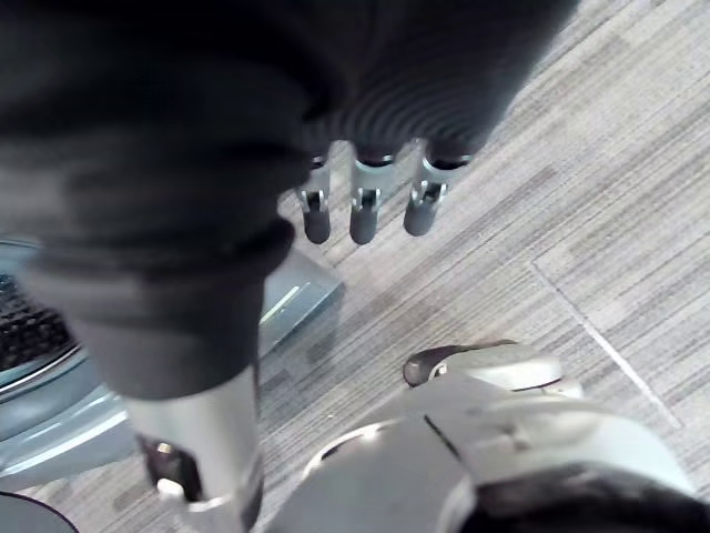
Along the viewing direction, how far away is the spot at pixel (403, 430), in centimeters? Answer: I'd say 15.0 centimeters.
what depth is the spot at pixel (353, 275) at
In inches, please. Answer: Estimated at 24.3 inches.
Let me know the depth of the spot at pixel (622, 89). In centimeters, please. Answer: 54.1 centimeters, roughly.
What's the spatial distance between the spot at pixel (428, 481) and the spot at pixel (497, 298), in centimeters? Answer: Straight line: 48.4 centimeters.
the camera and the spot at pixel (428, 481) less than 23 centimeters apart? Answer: Yes.
